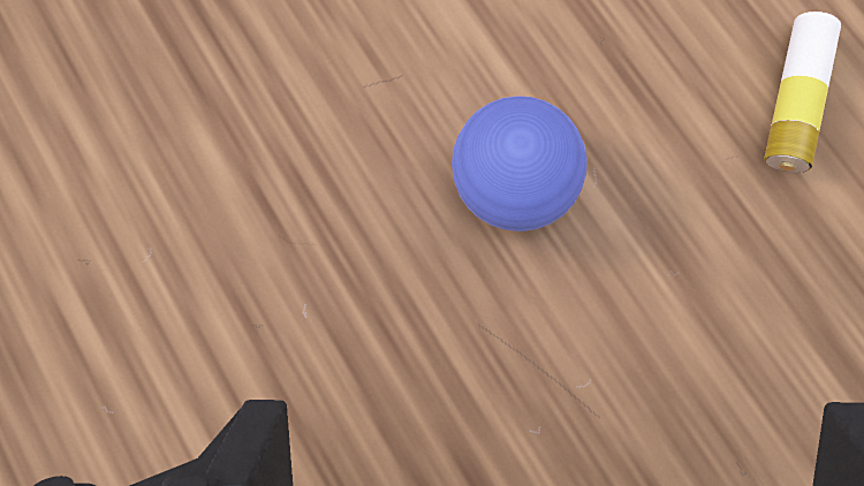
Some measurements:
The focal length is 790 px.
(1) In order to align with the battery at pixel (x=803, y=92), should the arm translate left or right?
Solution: right
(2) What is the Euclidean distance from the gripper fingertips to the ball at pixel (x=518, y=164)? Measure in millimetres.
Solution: 112
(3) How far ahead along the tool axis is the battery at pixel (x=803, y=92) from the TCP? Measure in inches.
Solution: 6
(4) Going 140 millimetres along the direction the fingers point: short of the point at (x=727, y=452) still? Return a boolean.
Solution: false
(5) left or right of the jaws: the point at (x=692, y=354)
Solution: right
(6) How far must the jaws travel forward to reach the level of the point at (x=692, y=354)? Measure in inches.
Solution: 5
